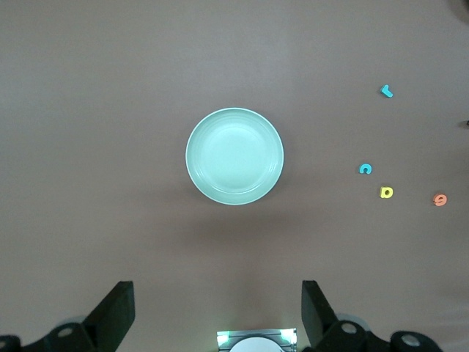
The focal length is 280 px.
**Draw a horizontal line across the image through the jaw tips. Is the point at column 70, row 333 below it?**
Yes.

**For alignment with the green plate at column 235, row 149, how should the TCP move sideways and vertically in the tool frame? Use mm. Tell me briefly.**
Shift it 7 millimetres to the right and 85 millimetres up.

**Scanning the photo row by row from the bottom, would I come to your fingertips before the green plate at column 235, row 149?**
Yes.

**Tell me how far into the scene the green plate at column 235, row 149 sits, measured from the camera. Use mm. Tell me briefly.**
The depth is 584 millimetres.

